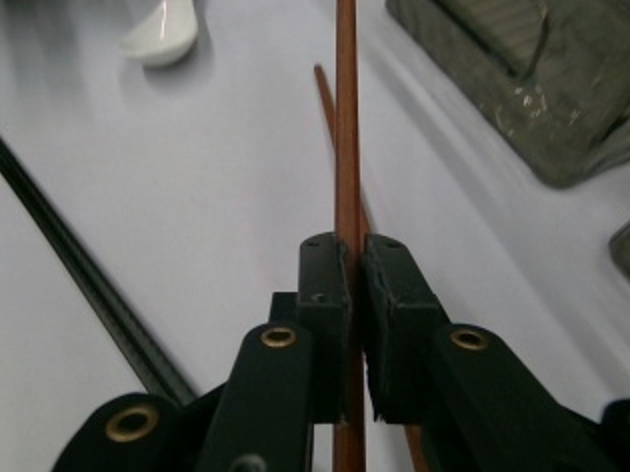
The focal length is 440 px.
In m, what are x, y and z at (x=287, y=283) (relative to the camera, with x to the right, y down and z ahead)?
(-0.011, 0.019, 0.173)

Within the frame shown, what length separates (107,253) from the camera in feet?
0.618

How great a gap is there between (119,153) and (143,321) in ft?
0.308

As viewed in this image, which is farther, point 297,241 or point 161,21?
point 161,21

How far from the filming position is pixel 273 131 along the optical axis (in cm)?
21.3

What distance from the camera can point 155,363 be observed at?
0.160 meters

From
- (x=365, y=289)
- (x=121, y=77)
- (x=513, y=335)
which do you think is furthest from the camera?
(x=121, y=77)

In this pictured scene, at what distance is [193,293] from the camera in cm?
17.5

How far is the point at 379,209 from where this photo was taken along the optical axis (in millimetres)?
185

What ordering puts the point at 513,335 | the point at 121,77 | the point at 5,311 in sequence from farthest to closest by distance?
the point at 121,77 > the point at 5,311 > the point at 513,335

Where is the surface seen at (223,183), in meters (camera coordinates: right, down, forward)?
(-0.043, -0.025, 0.201)

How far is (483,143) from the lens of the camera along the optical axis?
0.196 meters

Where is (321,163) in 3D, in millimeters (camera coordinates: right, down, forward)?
(3, -33, 200)

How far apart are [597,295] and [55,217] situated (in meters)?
0.228

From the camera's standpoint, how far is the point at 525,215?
0.577ft

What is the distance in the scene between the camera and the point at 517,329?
0.507ft

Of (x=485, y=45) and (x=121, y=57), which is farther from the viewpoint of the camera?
(x=121, y=57)

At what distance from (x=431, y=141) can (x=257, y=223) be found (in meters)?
0.087

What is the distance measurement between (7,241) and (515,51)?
0.764 ft

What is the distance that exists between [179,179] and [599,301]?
18.0cm

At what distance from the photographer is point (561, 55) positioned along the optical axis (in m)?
0.146

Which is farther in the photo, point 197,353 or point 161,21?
point 161,21

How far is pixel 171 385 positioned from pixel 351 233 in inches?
3.80
